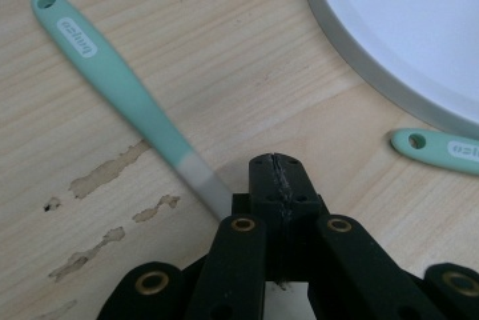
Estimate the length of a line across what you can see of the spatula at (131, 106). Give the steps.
Real size ≈ 1.5 cm
Opposite edges: (121, 115), (147, 92)
Size in pixels = √((147 − 121)² + (115 − 92)²) = 35 px
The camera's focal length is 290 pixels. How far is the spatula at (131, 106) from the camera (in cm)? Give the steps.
Depth = focal length × real size ÷ size in pixels = 290 × 1.5 ÷ 35 = 12.4 cm
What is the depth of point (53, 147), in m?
0.12
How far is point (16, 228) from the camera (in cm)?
10.7
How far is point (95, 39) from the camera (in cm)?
12.9
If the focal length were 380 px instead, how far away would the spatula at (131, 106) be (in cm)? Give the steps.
Depth = focal length × real size ÷ size in pixels = 380 × 1.5 ÷ 35 = 16.3 cm
